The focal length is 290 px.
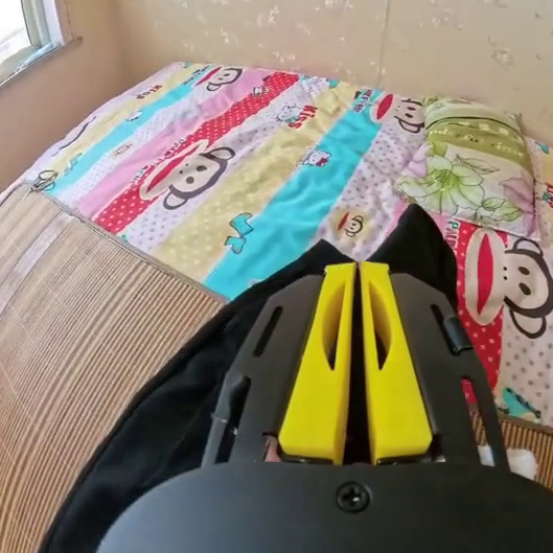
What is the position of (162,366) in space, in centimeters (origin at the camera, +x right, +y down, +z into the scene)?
(-15.9, 11.9, 38.3)

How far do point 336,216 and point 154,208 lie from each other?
365mm

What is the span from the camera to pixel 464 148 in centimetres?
50.8

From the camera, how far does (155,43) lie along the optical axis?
1071 millimetres

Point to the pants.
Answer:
(164, 408)

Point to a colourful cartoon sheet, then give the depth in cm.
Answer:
(269,178), 58.1 cm

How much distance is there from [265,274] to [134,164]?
497 millimetres

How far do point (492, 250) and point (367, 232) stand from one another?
237 millimetres

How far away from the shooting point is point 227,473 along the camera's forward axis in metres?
0.052

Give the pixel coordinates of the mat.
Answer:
(60, 345)

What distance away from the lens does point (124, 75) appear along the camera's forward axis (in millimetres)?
1255

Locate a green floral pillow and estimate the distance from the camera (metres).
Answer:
[467,162], 0.489 metres

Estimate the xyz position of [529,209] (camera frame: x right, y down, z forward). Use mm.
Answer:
(487, -135, 416)

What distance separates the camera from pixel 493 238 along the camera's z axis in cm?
43.4

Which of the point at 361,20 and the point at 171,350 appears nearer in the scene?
the point at 171,350

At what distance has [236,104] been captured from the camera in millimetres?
796

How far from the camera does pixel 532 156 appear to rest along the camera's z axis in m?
0.548

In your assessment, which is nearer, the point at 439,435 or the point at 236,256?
the point at 439,435

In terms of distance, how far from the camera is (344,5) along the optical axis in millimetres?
636

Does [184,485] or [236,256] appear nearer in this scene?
[184,485]

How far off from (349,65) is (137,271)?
0.854 metres
